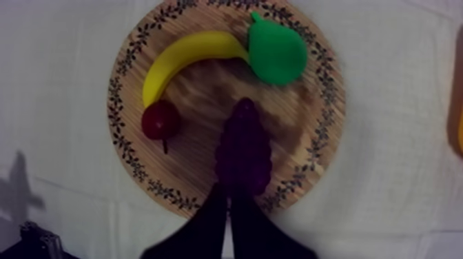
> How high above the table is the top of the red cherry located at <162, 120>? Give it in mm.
45 millimeters
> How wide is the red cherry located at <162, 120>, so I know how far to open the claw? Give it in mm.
48 millimeters
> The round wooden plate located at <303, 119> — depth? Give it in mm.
315 millimeters
